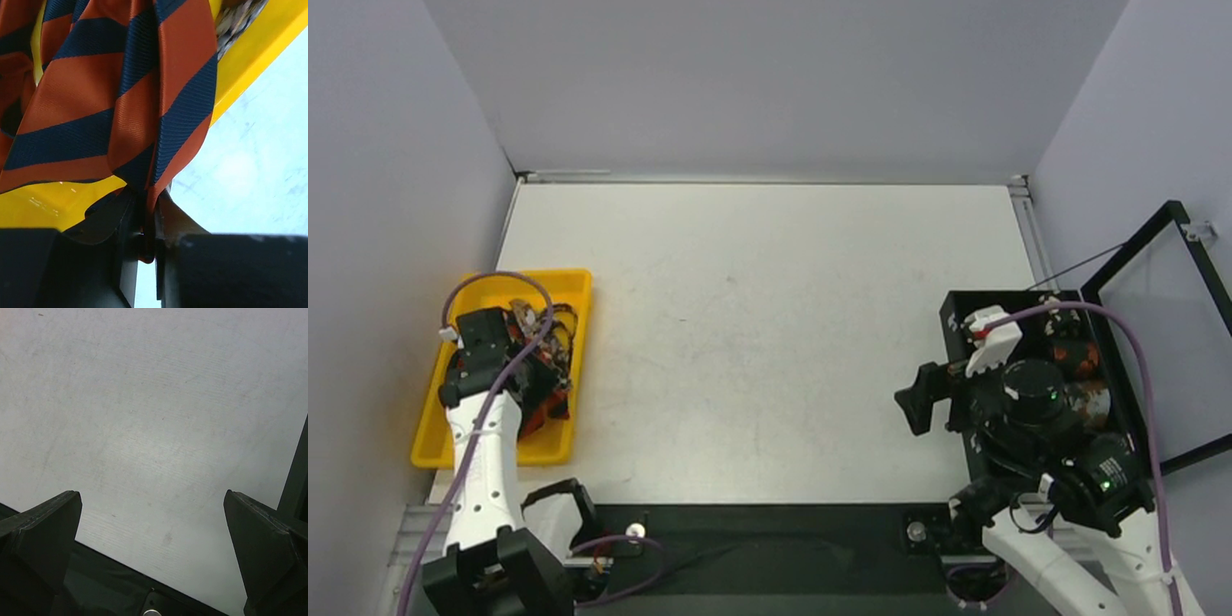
the table seen at [285, 167] depth from viewpoint: 0.31 m
the yellow tray seen at [260, 58] depth value: 0.18 m
range to the point at [160, 207]: 0.10 m
closer to viewer the point at [196, 215] vs the point at [62, 197]: the point at [62, 197]
far object the point at [35, 61] vs the point at [290, 95]: the point at [290, 95]
the point at [224, 118] camera distance: 0.26 m
the point at [299, 112] z distance from camera: 0.28 m
distance between the table seen at [285, 167] and the yellow tray seen at [260, 58]: 0.18 m
